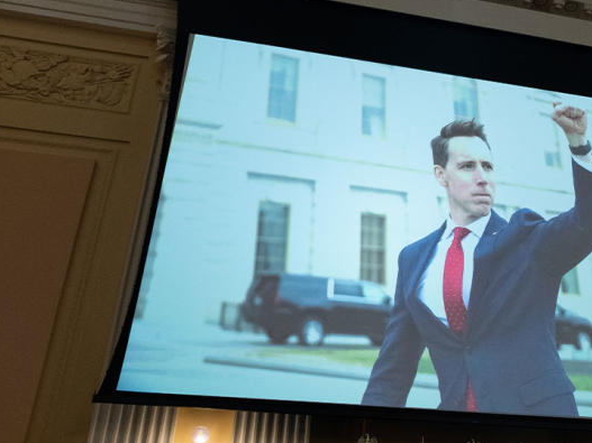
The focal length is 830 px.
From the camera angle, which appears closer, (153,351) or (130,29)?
(153,351)

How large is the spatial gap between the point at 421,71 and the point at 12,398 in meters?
4.24

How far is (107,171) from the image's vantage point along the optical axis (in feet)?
23.9

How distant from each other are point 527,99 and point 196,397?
3971 millimetres

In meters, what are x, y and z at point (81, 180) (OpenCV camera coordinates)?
(-1.70, -0.34, 7.17)

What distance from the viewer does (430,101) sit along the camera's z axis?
735 centimetres

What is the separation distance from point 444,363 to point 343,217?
4.66ft

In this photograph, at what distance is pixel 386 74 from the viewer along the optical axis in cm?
743

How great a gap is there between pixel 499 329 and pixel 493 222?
3.06ft

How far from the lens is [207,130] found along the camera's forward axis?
6.92 metres

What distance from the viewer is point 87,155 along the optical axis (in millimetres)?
7361

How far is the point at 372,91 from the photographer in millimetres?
7304

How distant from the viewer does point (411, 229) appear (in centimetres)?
666

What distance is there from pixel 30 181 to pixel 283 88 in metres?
2.15

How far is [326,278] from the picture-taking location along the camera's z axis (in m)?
6.39

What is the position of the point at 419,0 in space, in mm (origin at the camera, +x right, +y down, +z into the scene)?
(1187, -2127, 7872)

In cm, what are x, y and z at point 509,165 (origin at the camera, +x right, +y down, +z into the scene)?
(185, -49, 703)

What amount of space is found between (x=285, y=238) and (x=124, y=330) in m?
1.35

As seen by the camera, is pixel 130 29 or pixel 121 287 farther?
pixel 130 29

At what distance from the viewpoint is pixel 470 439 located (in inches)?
249
